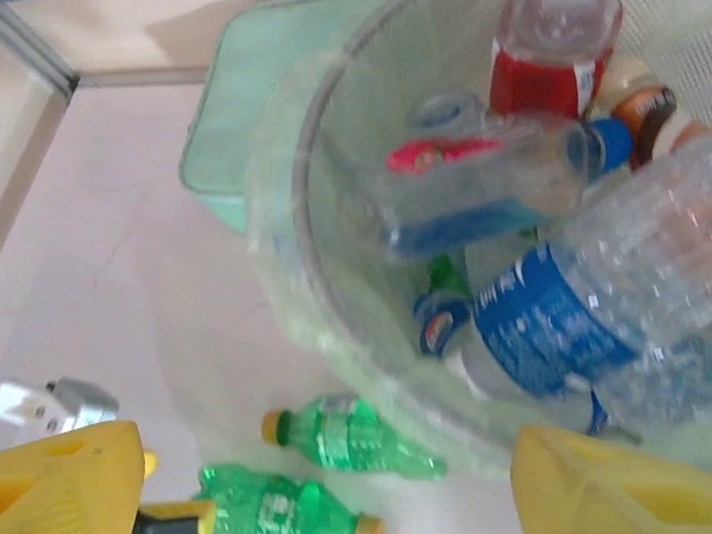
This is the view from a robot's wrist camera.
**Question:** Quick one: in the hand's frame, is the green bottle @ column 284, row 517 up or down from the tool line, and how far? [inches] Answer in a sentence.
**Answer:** Jog 11.3 inches down.

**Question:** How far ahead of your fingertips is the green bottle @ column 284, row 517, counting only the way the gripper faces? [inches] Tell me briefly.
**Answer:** Something like 8.1 inches.

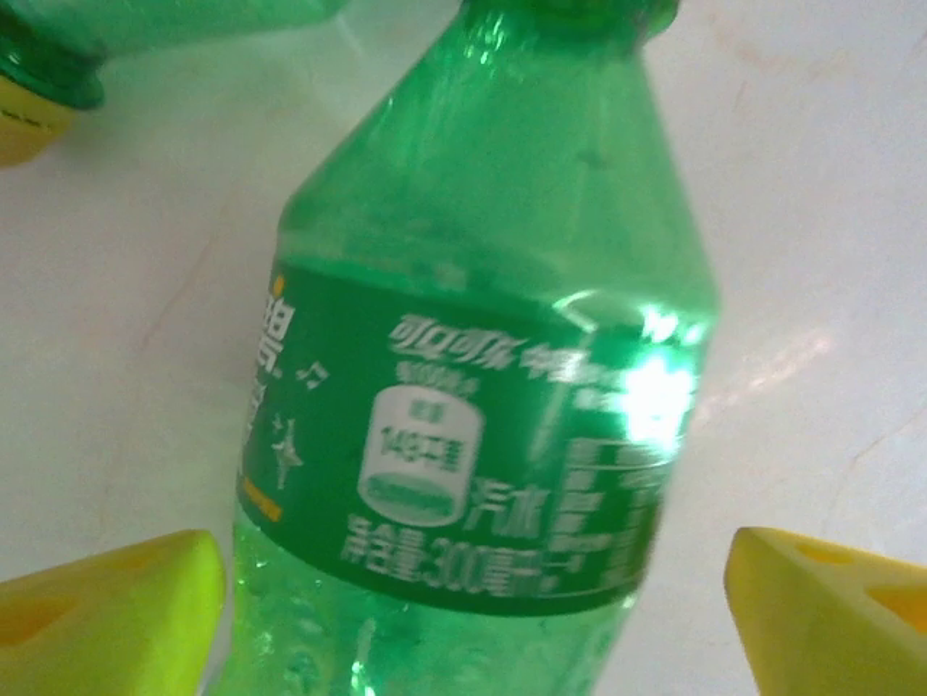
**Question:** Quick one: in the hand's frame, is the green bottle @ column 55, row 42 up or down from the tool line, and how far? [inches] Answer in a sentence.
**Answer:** Jog 3.0 inches up.

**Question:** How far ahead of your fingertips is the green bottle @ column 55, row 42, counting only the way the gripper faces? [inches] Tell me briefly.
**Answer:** Something like 0.9 inches.

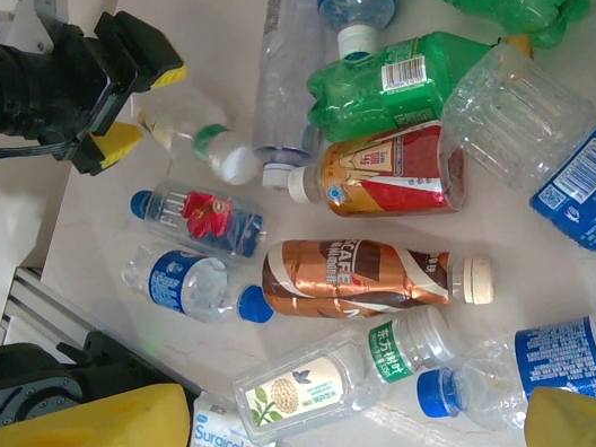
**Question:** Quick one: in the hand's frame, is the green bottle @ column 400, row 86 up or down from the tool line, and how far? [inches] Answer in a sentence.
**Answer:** Jog 1.4 inches up.

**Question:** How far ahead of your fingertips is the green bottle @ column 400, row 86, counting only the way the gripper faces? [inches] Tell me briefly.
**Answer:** Something like 9.6 inches.

